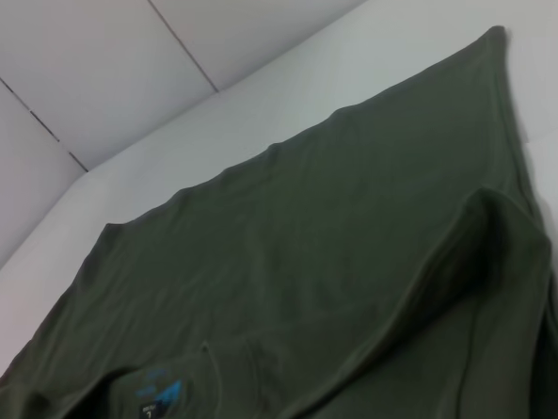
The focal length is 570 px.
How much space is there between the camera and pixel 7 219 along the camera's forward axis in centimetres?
110.3

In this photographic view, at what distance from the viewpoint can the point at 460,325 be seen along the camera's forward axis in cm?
27.4

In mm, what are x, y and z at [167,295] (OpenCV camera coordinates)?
(-97, 75, 505)

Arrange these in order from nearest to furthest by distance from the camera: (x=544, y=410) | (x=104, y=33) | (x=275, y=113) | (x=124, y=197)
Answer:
(x=544, y=410) < (x=275, y=113) < (x=124, y=197) < (x=104, y=33)

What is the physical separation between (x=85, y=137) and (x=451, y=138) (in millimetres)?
977

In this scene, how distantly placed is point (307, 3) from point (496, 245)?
2.388 feet

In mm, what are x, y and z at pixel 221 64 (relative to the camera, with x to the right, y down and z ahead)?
(-103, -261, 1031)

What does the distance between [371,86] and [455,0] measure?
15.6 cm

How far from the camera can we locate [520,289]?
27.0 centimetres

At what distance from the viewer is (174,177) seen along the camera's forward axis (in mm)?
796

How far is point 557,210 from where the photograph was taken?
11.77 inches

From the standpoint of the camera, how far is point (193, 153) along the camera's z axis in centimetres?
83.0

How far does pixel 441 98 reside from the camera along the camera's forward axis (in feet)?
1.561

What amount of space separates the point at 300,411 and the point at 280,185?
0.274 meters

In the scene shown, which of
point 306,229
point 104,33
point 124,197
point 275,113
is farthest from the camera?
point 104,33

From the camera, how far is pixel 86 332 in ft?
1.826

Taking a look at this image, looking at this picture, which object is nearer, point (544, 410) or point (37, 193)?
point (544, 410)

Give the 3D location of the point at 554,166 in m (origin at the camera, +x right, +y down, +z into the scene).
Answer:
(0.158, -0.025, 0.327)

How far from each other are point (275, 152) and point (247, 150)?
0.078 meters

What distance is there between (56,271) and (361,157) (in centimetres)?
50.7

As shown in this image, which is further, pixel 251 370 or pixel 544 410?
pixel 251 370

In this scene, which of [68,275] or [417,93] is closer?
[417,93]

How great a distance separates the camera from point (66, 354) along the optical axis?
54.8 cm
